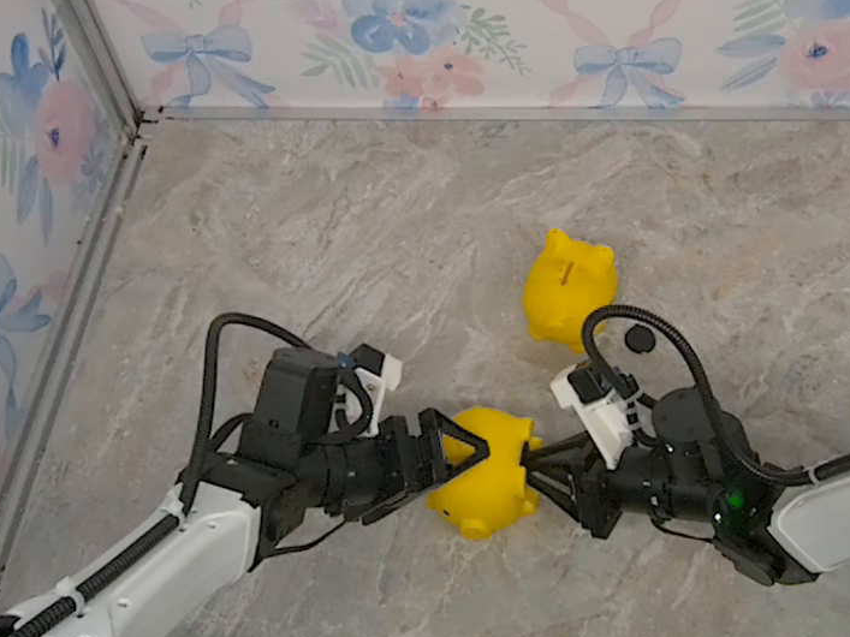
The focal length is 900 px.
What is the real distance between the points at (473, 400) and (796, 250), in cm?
44.0
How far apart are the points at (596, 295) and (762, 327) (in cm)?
21.0
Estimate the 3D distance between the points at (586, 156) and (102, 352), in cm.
63.3
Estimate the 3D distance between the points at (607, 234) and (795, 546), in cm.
50.4
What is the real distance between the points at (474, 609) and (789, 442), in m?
0.36
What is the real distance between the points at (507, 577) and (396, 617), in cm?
10.9
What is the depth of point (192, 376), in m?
0.98
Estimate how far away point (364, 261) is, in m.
1.08
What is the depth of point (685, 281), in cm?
106.7
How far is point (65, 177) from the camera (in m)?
1.12
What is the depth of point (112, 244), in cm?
112.3
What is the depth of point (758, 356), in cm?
100.5
